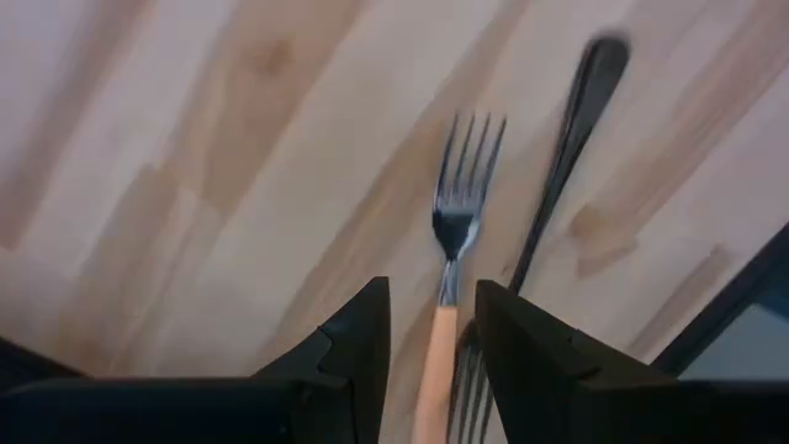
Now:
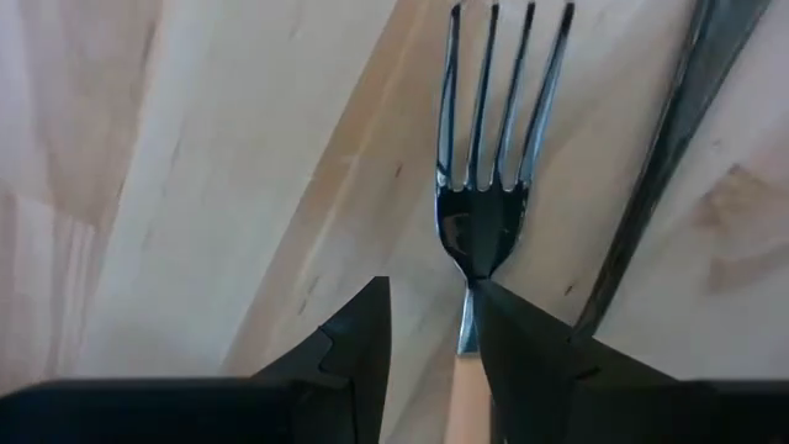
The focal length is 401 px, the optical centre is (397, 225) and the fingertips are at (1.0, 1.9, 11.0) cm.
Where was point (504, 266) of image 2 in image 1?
[468, 253]
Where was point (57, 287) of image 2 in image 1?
[180, 253]
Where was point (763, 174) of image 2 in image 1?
[600, 211]
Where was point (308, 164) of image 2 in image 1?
[363, 185]
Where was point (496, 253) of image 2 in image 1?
[464, 245]
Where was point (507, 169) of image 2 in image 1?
[473, 194]
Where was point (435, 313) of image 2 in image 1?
[426, 282]
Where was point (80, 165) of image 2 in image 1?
[228, 169]
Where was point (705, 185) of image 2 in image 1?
[573, 213]
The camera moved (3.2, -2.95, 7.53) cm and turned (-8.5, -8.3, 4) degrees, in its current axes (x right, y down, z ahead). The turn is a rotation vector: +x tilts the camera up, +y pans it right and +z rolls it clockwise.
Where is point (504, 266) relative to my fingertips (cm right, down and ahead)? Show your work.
Same point in image 1: (468, 253)
Lens distortion: small
Corrected for the turn = (468, 253) rotated by (8.5, 8.3, -4) degrees = (530, 186)
Parallax in y = 186 − 266 = -80 px
Pixels from centre = 186 − 225 = -39 px
Depth = (focal length × move down − pixels from centre × move ahead) ÷ parallax = (401 × (-2.95) − (-39) × 7.53) ÷ (-80) = (-1182.95 − (-293.67)) ÷ (-80) = -889.28 ÷ (-80) = 11.1 cm
Right of the camera = (x − centre x) × depth ÷ focal length = (504 − 397) × 11.1 ÷ 401 = 3.0 cm
Down from the camera = (y − centre y) × depth ÷ focal length = (266 − 225) × 11.1 ÷ 401 = 1.1 cm
Offset = (right, down, depth) − fingertips = (3.0, 1.1, 11.1) − (1.0, 1.9, 11.0) = (2.0, -0.8, 0.1) cm
Would the fingertips close on that exact spot? yes
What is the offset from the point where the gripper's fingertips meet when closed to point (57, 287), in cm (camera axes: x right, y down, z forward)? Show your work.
Same point in image 1: (180, 253)
Lens distortion: small
Corrected for the turn = (180, 253) rotated by (8.5, 8.3, -4) degrees = (251, 206)
Parallax in x = 251 − 57 = 194 px
Pixels from centre = 251 − 397 = -146 px
Depth = (focal length × move right − pixels from centre × move ahead) ÷ parallax = (401 × 3.2 − (-146) × 7.53) ÷ 194 = (1283.2 − (-1099.38)) ÷ 194 = 2382.58 ÷ 194 = 12.3 cm
Right of the camera ≈ -10.6 cm
Down from the camera ≈ 1.9 cm
Offset = (right, down, depth) − fingertips = (-10.6, 1.9, 12.3) − (1.0, 1.9, 11.0) = (-11.6, 0.0, 1.3) cm
Would the fingertips close on that exact spot? no
